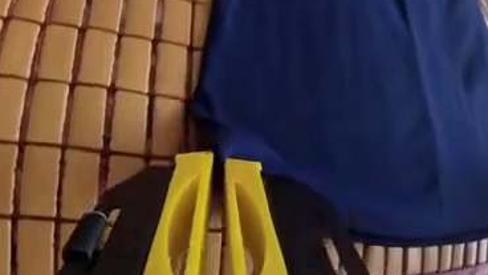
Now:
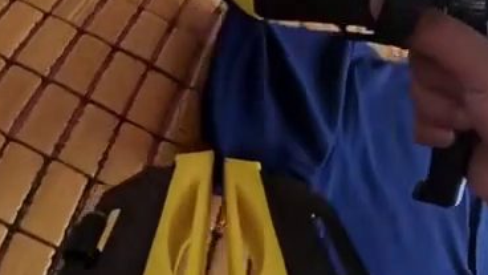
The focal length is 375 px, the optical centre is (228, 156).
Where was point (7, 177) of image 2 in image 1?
out of view
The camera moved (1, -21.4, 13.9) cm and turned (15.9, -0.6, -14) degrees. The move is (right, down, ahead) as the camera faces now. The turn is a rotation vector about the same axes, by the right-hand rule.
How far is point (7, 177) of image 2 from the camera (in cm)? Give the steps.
Match in image 1: out of view, so can't triangulate
Depth by eye ≈ 15.1 cm
